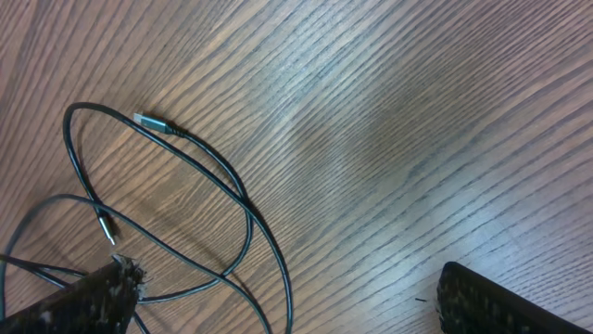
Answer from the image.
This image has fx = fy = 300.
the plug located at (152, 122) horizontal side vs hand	left
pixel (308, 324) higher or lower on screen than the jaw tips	lower
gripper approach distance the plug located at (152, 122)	16.0 centimeters
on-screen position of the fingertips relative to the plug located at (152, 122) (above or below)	below
